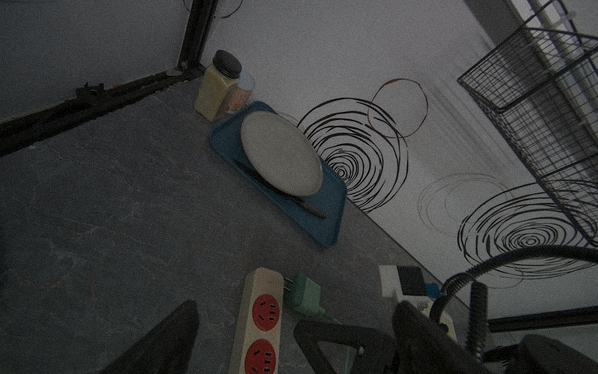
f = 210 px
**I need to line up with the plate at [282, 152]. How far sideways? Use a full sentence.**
The lateral move that lines the hand up with the plate at [282, 152] is 3.3 cm left.

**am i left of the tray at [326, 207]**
yes

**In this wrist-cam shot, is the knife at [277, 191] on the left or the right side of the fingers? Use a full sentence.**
The knife at [277, 191] is positioned to the gripper's left.

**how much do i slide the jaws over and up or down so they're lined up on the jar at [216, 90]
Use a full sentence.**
To face the jar at [216, 90] head-on, the hand should translate 13.0 cm left and 6.9 cm up.

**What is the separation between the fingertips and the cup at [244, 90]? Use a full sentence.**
The straight-line distance between the gripper tips and the cup at [244, 90] is 39.0 cm.

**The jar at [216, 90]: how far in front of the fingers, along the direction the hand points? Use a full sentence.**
The approach depth from the fingertips to the jar at [216, 90] is about 30.8 cm.

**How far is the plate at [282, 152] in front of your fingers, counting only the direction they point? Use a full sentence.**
The approach depth from the fingertips to the plate at [282, 152] is about 37.4 cm.

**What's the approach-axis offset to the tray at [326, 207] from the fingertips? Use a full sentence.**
Projected onto the approach axis, the distance from the fingertips to the tray at [326, 207] comes to 33.7 cm.

